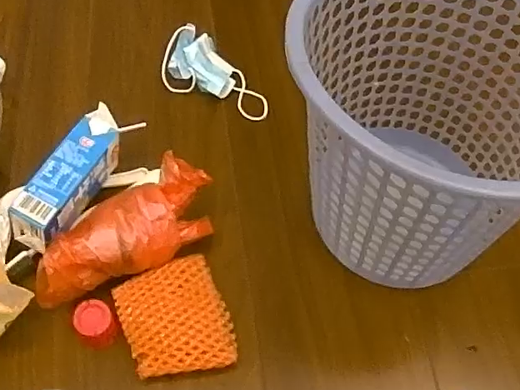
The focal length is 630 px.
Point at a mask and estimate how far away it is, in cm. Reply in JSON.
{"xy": [192, 59], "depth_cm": 63.2}
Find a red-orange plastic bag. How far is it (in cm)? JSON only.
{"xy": [132, 232], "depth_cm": 50.4}
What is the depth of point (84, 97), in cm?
64.9
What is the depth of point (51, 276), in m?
0.49
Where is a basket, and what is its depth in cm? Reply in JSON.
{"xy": [461, 104], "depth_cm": 55.0}
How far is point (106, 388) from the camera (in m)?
0.50
